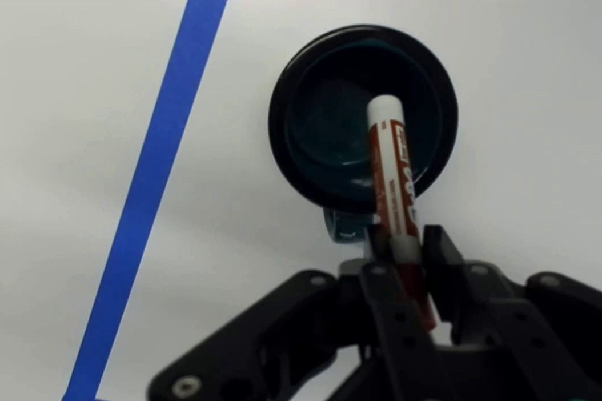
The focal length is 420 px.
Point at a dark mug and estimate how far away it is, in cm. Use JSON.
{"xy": [365, 61], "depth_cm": 25.6}
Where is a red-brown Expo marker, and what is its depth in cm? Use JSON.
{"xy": [395, 217], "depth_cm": 17.7}
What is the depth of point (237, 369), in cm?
8.7
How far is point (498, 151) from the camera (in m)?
0.33
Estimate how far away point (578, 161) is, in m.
0.34
